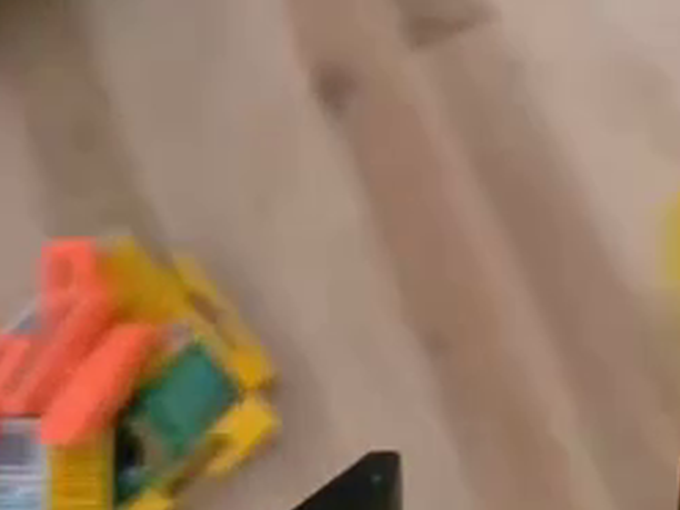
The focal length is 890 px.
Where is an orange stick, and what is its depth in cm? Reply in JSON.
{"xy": [94, 393], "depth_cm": 32.2}
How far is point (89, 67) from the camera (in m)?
0.411
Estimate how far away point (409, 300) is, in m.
0.350
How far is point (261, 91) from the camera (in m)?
0.388
